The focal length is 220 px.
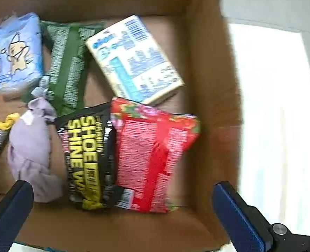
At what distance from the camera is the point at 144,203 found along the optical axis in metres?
0.196

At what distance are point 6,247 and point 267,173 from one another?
0.281 m

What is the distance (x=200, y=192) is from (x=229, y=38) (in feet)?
0.484

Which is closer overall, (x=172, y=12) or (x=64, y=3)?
(x=64, y=3)

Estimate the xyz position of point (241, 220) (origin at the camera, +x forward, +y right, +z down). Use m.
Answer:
(0.083, 0.039, 0.041)

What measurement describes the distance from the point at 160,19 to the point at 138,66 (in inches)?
3.90

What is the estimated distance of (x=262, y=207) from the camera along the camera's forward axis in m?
0.247

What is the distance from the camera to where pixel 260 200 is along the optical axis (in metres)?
0.247

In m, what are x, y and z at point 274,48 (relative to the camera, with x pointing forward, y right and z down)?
(0.266, 0.179, -0.110)

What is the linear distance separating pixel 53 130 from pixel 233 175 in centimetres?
19.9

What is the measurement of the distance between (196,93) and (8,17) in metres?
0.245

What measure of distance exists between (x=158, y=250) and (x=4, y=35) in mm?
271

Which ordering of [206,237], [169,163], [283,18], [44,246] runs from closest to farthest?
[44,246], [206,237], [169,163], [283,18]

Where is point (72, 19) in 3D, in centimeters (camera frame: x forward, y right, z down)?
(23.5, -10.1, -13.6)

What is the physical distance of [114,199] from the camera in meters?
0.197

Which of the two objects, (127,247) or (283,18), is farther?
(283,18)

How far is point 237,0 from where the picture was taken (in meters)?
1.037

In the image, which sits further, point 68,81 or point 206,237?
point 68,81

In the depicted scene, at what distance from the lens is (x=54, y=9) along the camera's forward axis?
20.7cm

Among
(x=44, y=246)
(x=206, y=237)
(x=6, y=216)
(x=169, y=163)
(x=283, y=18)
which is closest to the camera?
(x=6, y=216)

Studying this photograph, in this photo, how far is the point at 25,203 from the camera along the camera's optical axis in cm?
8.8

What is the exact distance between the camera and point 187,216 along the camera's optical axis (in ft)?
0.654

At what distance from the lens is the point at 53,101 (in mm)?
205
